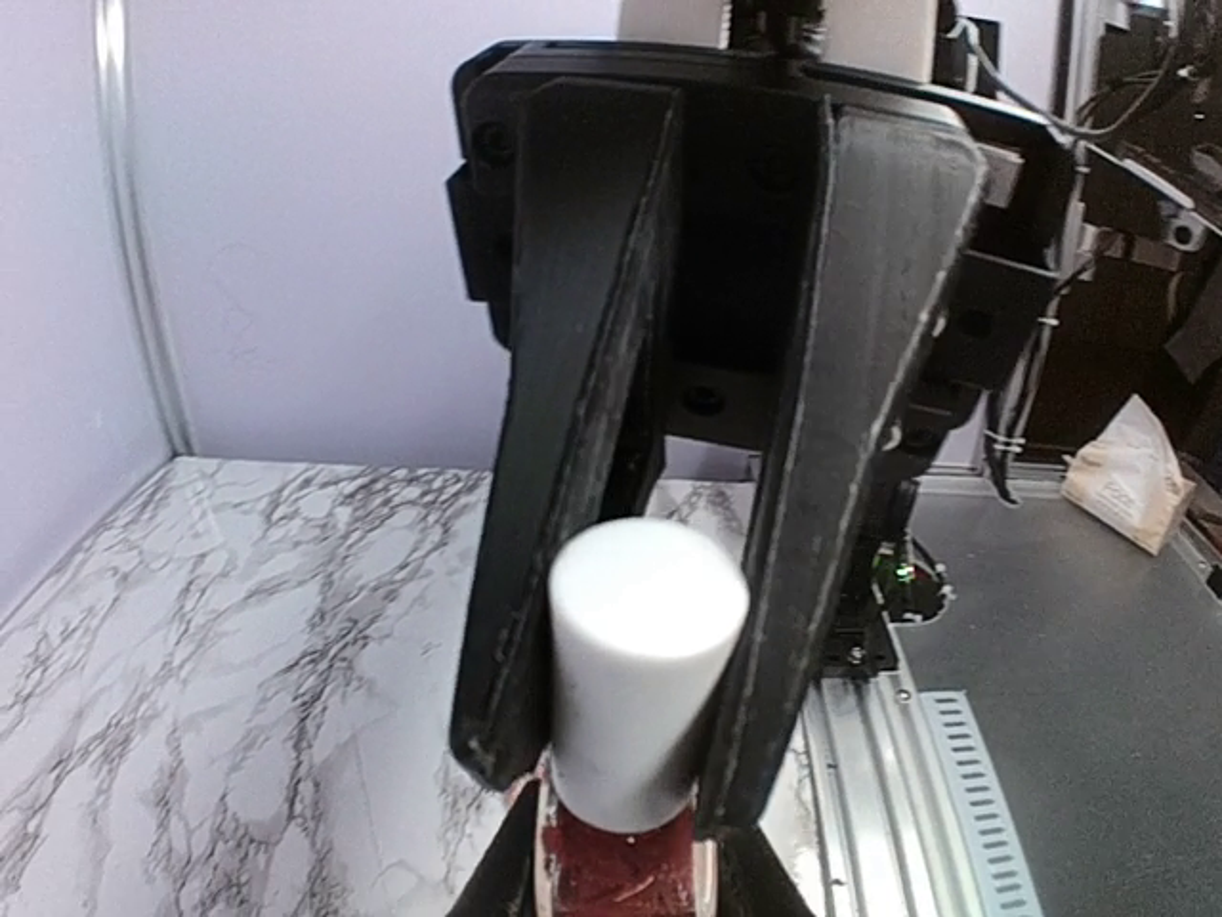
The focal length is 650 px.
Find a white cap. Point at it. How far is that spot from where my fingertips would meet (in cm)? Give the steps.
Where the fingertips would meet: at (628, 806), depth ~ 9.3 cm
White cap: at (646, 593), depth ~ 4.9 cm
Ahead = object depth - fingertip depth = 4.9 - 9.3 = -4.4 cm
Right of the fingertips ~ 0.1 cm
Down from the fingertips ~ -4.4 cm
Straight-line distance = sqrt(ahead**2 + right**2 + down**2) = sqrt((-4.4)**2 + 0.1**2 + (-4.4)**2) = 6.2 cm
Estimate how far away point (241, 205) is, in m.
0.58
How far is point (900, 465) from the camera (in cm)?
11.2
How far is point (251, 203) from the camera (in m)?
0.58
